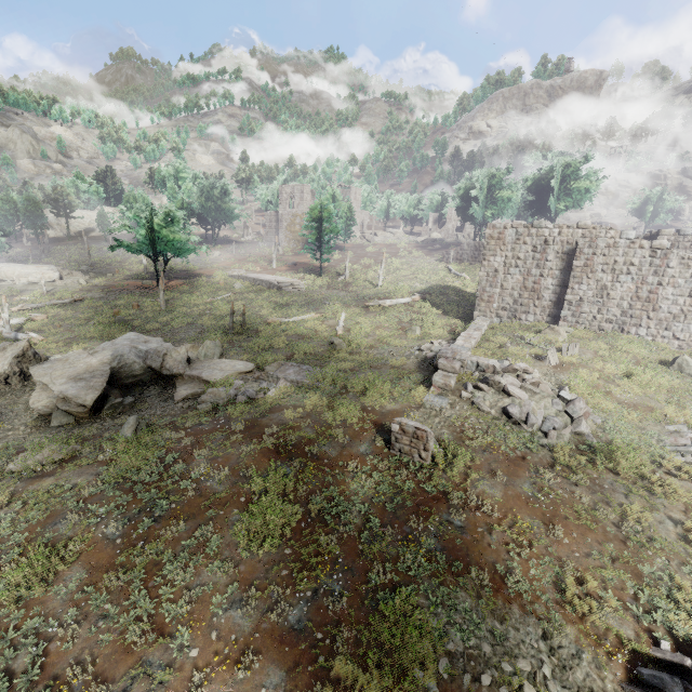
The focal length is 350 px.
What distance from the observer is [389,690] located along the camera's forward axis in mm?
6160

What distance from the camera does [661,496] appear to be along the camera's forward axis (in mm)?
9961

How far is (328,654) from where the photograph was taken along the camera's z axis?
6.61 m

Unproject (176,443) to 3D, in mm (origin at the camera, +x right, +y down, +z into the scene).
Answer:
(-5697, 3294, 11648)

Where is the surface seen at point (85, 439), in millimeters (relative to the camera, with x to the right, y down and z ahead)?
(-9571, 3442, 12734)

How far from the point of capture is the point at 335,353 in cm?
2036

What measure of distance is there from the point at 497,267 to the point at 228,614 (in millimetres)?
22031

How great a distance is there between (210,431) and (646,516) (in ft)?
44.0

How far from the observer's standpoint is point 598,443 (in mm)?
11562

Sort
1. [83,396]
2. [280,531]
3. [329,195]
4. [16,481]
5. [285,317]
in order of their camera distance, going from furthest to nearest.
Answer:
[329,195], [285,317], [83,396], [16,481], [280,531]

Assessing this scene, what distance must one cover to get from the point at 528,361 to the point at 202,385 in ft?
51.5

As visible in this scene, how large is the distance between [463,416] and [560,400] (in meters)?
3.96

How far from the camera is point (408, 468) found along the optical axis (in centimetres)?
1074

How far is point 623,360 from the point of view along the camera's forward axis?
17.1 meters

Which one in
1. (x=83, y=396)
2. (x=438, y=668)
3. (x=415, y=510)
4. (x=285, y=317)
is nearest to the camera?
(x=438, y=668)

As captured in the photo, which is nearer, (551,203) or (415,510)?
(415,510)

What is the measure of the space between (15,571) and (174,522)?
312 cm

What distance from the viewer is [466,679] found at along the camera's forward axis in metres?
6.25

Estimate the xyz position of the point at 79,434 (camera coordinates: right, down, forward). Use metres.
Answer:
(-10.04, 3.32, 13.03)

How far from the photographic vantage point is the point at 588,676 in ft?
21.1

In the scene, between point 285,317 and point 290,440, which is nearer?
point 290,440

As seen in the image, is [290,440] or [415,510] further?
[290,440]

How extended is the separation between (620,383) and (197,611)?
1749 cm
